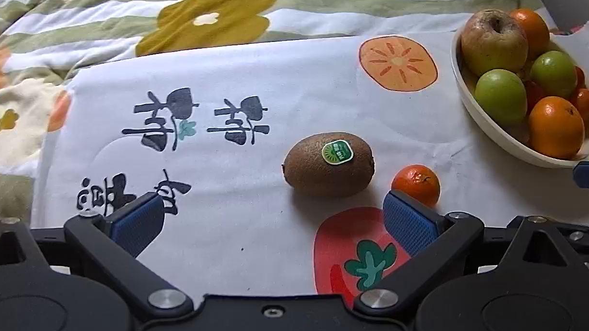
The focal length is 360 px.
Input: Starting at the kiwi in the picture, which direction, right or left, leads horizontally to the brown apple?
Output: right
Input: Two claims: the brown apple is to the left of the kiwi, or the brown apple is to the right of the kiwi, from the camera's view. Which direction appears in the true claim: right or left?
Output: right
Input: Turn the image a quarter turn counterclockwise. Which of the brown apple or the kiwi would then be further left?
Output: the brown apple
